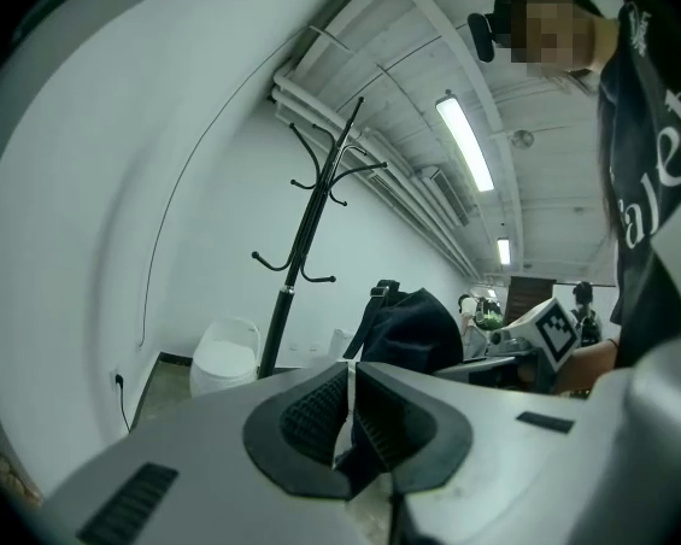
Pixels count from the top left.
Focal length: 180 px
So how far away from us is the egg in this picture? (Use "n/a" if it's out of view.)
n/a
